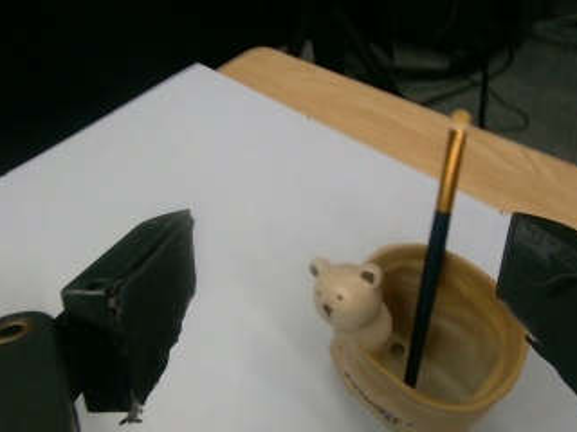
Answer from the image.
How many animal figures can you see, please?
There is one animal figure.
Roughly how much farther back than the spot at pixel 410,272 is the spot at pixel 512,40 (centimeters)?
121.0
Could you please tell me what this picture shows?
A yellowish-brown cup with a small bear figure on its side holds a slender, brush-like stick on a white surface, with dark gripper fingers at the left and right edges.
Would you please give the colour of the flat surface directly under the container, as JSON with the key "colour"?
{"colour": "white"}
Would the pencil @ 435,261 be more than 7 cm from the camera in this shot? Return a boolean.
True
